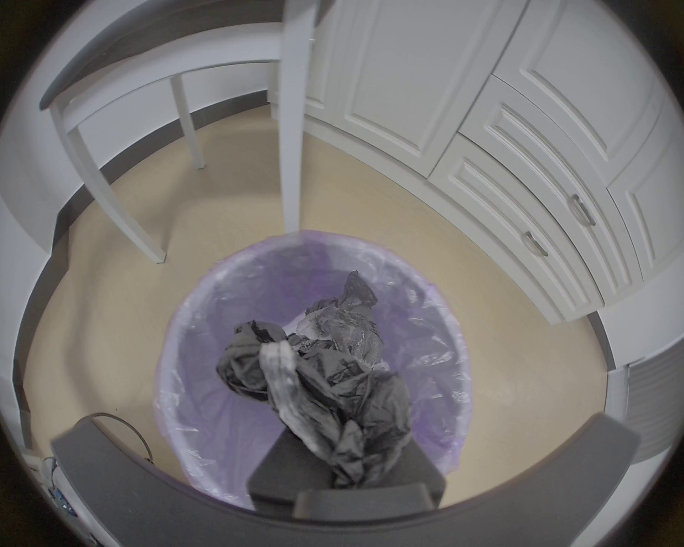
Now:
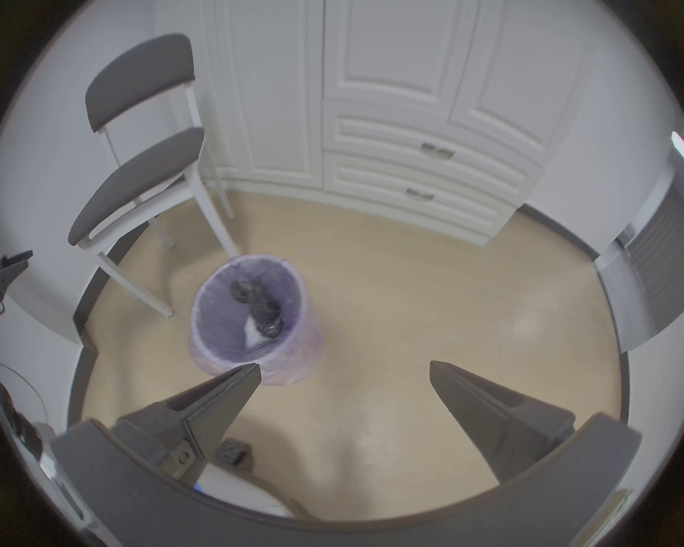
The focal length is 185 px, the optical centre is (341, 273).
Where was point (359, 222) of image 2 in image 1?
[453, 241]
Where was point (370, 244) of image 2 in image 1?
[460, 276]
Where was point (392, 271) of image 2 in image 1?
[476, 323]
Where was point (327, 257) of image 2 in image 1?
hidden
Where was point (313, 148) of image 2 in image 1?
[446, 124]
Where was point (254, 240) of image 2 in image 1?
[317, 203]
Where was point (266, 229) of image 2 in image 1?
[336, 195]
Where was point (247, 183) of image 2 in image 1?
[327, 130]
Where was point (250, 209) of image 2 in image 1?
[320, 162]
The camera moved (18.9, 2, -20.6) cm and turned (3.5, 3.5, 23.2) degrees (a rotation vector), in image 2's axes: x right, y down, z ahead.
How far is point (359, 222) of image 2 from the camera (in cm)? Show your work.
Same point in image 1: (453, 241)
Lens distortion: too large to triangulate
Depth by eye ~ 78.5 cm
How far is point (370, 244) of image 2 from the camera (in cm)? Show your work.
Same point in image 1: (460, 276)
Lens distortion: too large to triangulate
Depth by eye ~ 71.8 cm
